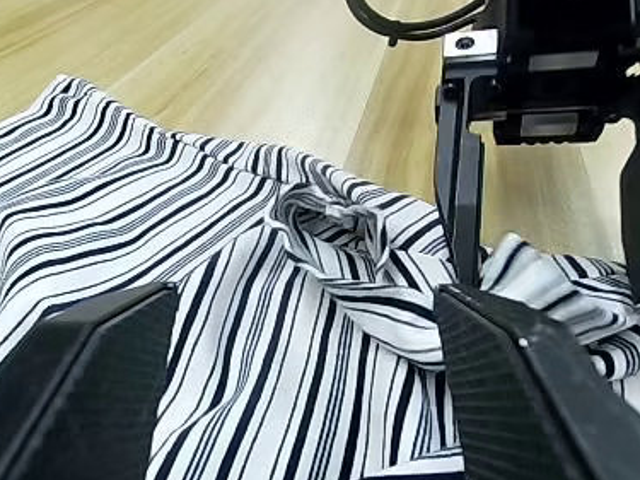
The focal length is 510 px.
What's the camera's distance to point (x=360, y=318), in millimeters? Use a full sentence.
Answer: In this image, the depth of point (x=360, y=318) is roughly 201 millimeters.
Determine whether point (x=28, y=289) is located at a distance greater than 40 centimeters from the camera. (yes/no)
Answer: No.
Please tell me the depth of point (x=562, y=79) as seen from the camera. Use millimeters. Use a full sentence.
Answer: Looking through the camera, point (x=562, y=79) is about 198 millimeters away.
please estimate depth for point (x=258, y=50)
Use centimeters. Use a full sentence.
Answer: Measured from the camera, point (x=258, y=50) is 43.7 centimeters away.
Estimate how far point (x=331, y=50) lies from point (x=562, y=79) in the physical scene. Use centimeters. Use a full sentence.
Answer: The real-world distance between point (x=562, y=79) and point (x=331, y=50) is approximately 28.4 centimeters.
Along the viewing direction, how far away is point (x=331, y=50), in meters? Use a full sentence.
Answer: Point (x=331, y=50) sits 0.451 meters from the camera.
